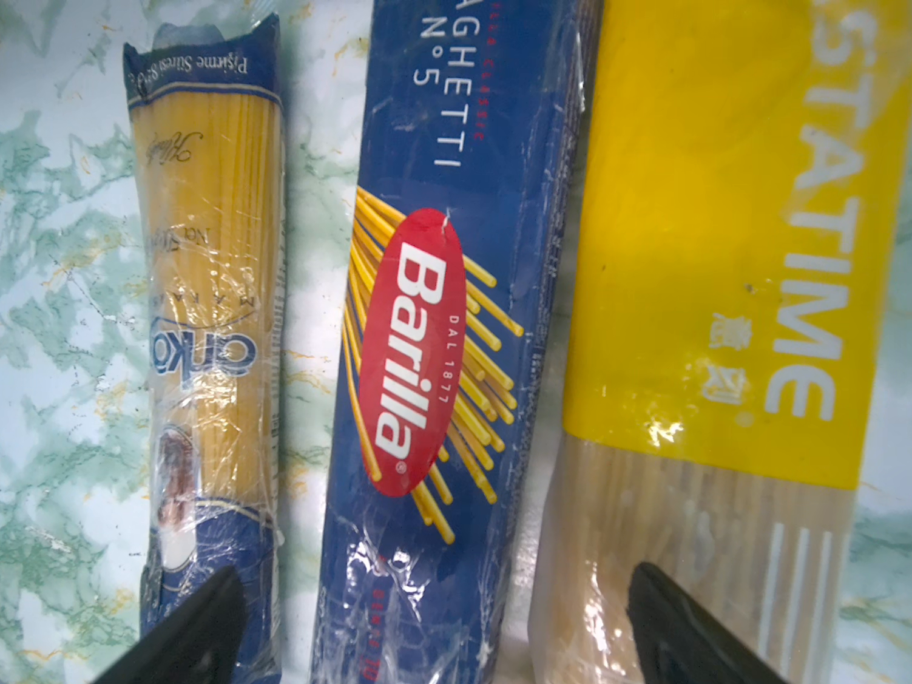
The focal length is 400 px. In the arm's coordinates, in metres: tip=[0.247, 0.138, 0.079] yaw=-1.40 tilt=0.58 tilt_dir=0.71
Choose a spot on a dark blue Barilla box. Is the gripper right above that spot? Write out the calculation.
Dark blue Barilla box: pixel (406, 352)
Spot straight below the gripper: (463, 532)
Offset right in the image ≈ -0.016 m
Offset up in the image ≈ 0.052 m
Image right, in the arm's axes = (cos(yaw), sin(yaw)) = (cos(-1.40), sin(-1.40)) = (0.170, -0.985)
Image up, in the arm's axes = (-sin(yaw), cos(yaw)) = (0.985, 0.170)
Move = offset right · image right + offset up · image up = -0.016 · (0.170, -0.985) + 0.052 · (0.985, 0.170) = (0.048, 0.025) m
Target = tip + move = (0.247, 0.138) + (0.048, 0.025) = (0.295, 0.163) m
Distance to move = √(0.048² + 0.025²) = 0.054 m
Lined up (within 0.02 m)? 0.054 ≥ 0.02, so no
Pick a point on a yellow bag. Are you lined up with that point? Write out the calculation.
Yellow bag: pixel (733, 252)
Spot straight below the gripper: (463, 532)
Offset right in the image ≈ 0.072 m
Offset up in the image ≈ 0.076 m
Image right, in the arm's axes = (cos(yaw), sin(yaw)) = (cos(-1.40), sin(-1.40)) = (0.170, -0.985)
Image up, in the arm's axes = (-sin(yaw), cos(yaw)) = (0.985, 0.170)
Move = offset right · image right + offset up · image up = 0.072 · (0.170, -0.985) + 0.076 · (0.985, 0.170) = (0.087, -0.058) m
Target = tip + move = (0.247, 0.138) + (0.087, -0.058) = (0.334, 0.080) m
Distance to move = √(0.087² + (-0.058)²) = 0.105 m
Lined up (within 0.02 m)? 0.105 ≥ 0.02, so no
